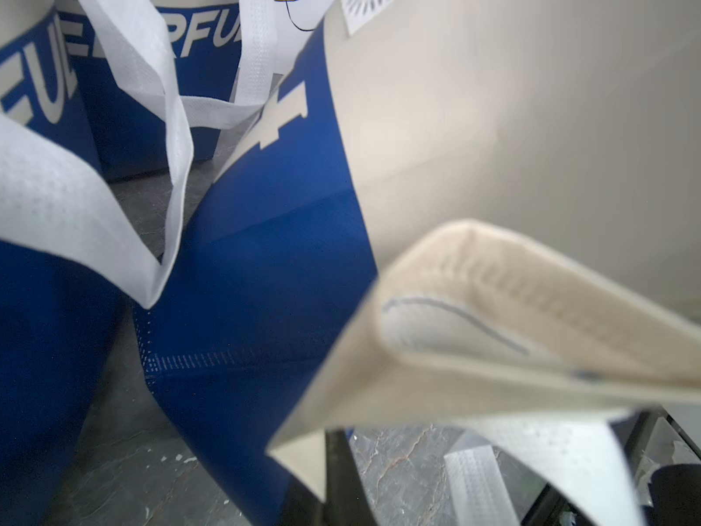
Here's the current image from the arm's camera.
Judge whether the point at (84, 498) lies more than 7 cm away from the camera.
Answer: Yes.
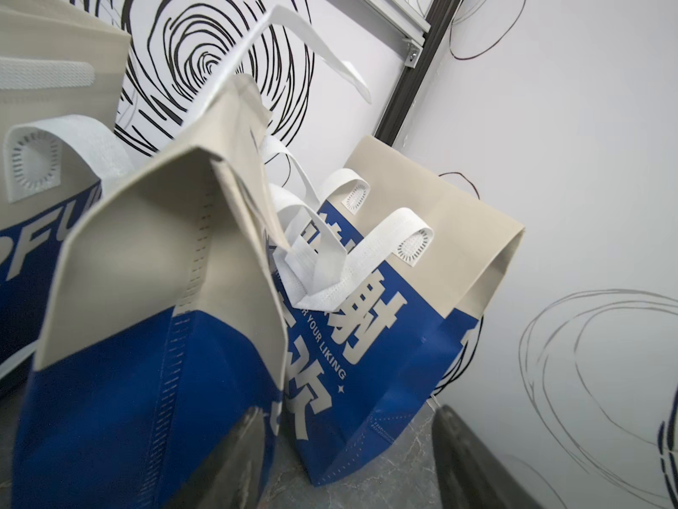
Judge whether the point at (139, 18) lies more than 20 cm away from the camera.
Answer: Yes.
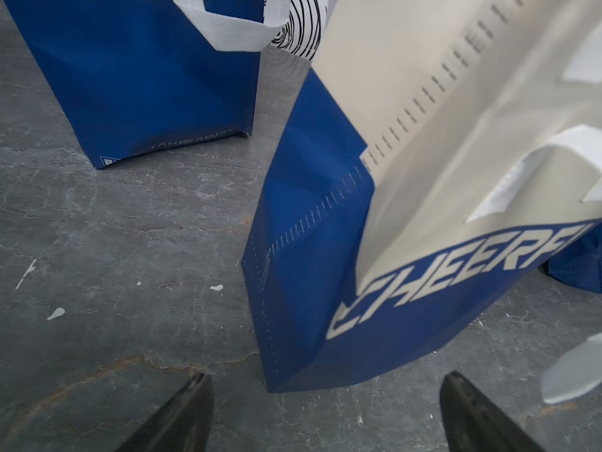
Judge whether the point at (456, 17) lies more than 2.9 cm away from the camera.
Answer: Yes.
